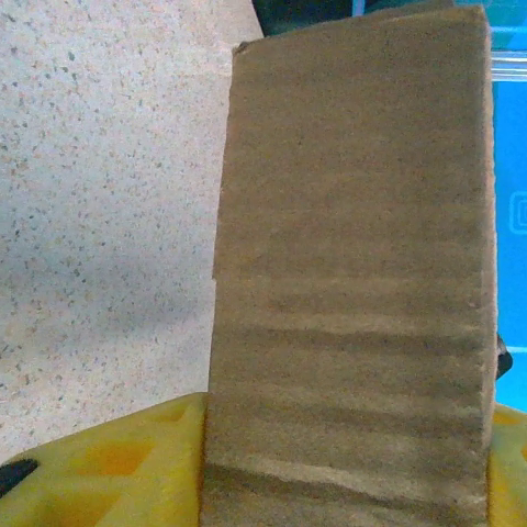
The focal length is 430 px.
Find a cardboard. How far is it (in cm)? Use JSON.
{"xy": [350, 408], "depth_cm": 7.2}
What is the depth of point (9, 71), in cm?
16.8
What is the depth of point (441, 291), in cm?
7.1
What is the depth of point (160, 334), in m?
0.33
